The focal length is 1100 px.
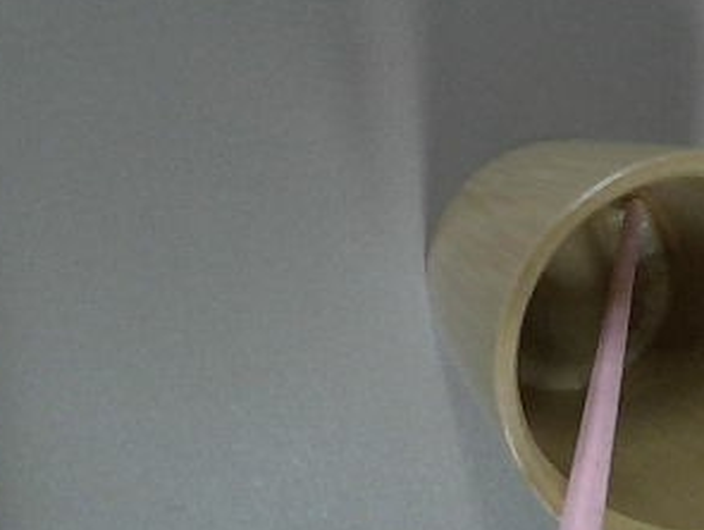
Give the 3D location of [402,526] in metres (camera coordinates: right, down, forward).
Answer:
(0.015, 0.079, 0.334)

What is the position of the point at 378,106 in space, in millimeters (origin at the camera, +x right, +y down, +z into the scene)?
(8, -46, 318)

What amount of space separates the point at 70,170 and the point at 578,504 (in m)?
0.183

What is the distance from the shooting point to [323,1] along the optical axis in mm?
314

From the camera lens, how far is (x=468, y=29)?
0.316 metres

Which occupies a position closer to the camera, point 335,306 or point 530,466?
point 530,466

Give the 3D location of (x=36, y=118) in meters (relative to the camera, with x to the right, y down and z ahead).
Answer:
(-0.087, -0.041, 0.315)

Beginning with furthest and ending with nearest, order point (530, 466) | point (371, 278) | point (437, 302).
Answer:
point (371, 278) > point (437, 302) > point (530, 466)

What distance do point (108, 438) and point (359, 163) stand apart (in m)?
0.107

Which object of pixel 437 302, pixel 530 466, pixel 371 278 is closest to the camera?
pixel 530 466

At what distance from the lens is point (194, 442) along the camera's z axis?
1.077ft

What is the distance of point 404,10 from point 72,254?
0.116 meters

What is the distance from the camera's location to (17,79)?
0.314 m

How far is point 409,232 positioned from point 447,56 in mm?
52

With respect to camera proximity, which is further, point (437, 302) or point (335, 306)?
point (335, 306)

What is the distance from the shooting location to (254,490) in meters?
0.331

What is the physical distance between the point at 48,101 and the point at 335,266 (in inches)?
3.59

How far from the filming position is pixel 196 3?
0.313 metres

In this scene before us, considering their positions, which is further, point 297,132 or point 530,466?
point 297,132

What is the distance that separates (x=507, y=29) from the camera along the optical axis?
0.317 meters

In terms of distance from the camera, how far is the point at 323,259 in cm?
32.3

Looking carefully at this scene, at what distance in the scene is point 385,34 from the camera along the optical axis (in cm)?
31.6
